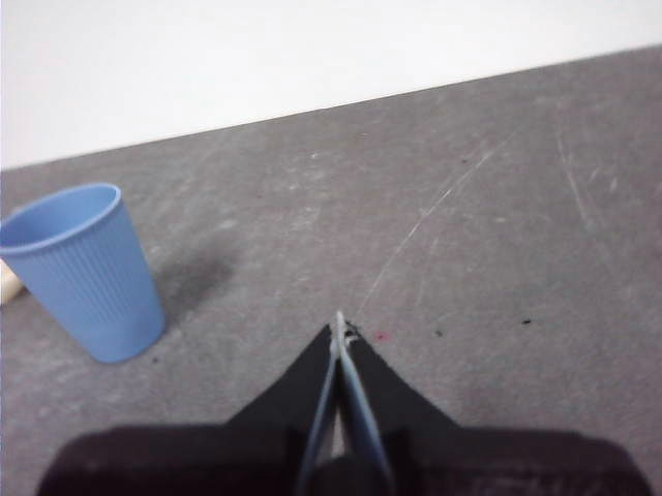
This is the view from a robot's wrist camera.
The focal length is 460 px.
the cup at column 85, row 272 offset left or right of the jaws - 152 millimeters left.
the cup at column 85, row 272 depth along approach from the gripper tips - 142 millimeters.
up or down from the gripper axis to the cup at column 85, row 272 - Down.
